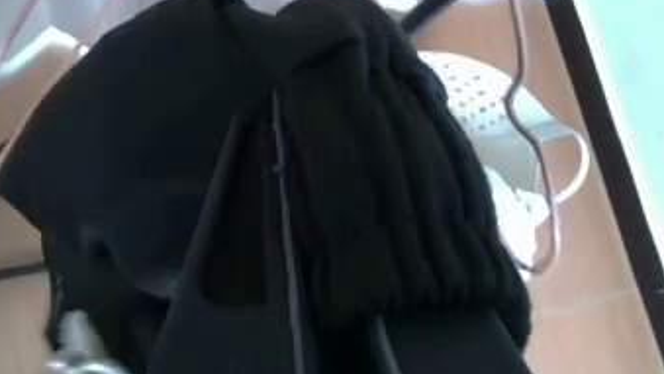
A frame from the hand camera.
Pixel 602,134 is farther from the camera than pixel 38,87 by 0.43 m.
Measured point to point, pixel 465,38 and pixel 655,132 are 0.49 m apart.
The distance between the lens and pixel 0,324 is 1.18 m.
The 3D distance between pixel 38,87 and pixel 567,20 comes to 1.34 m.
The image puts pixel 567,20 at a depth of 1.74 m.
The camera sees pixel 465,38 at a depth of 1.68 m.
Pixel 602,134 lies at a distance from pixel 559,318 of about 0.48 m.
